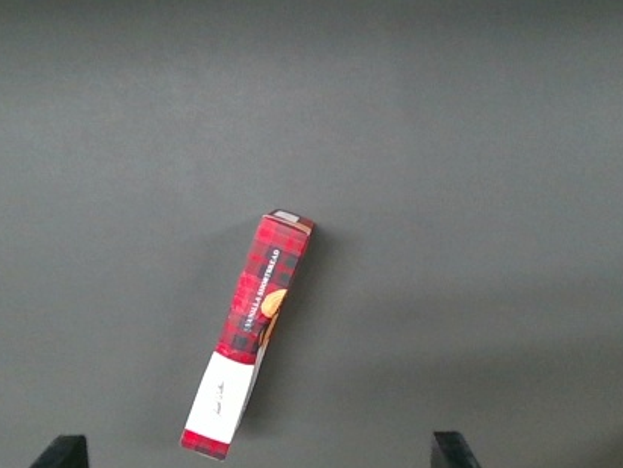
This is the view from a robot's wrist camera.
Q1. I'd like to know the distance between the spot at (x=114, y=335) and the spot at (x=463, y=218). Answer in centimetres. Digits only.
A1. 35.8

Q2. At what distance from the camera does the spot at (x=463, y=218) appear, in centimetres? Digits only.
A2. 56.0

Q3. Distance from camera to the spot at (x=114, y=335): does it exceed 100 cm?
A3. No.

